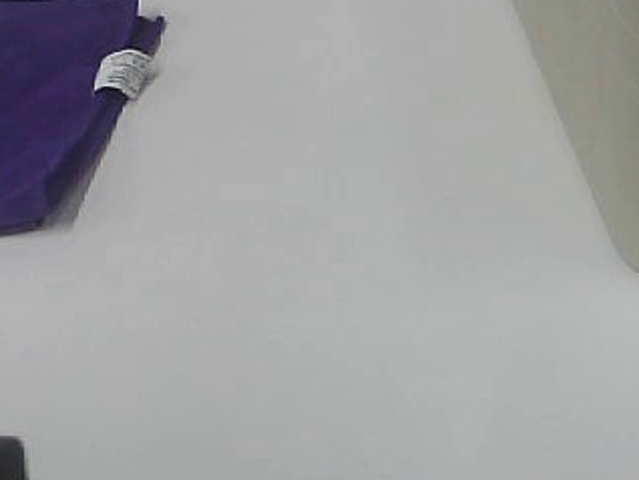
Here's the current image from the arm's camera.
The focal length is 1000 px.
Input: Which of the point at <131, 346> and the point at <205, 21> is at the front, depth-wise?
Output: The point at <131, 346>
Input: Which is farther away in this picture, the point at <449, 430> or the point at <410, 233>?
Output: The point at <410, 233>
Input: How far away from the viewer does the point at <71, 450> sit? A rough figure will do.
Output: Approximately 41 cm
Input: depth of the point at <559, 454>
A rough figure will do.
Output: Approximately 38 cm
